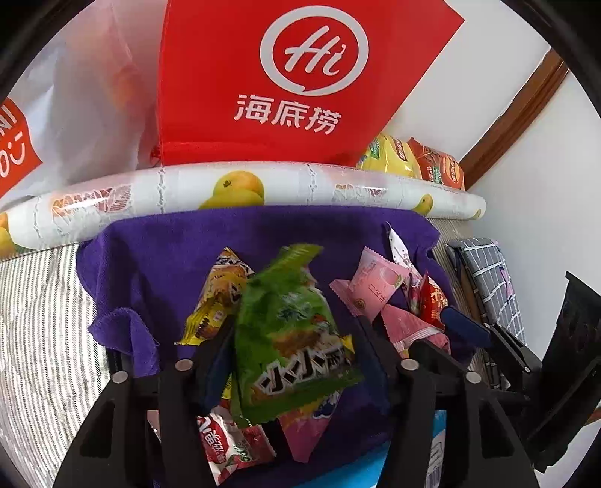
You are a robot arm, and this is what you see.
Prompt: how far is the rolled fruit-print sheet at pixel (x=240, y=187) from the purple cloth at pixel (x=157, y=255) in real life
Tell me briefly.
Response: Somewhere around 83 mm.

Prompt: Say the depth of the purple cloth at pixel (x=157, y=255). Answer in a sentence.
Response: I'd say 156 mm.

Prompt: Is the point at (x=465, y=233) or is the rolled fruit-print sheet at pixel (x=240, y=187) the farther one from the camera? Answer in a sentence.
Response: The point at (x=465, y=233) is the more distant one.

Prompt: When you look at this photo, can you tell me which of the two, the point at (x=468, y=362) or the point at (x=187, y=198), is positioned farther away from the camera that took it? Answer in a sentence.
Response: The more distant is the point at (x=468, y=362).

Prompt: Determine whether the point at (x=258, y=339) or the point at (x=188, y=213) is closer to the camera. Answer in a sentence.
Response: Pretty sure it's the point at (x=258, y=339).

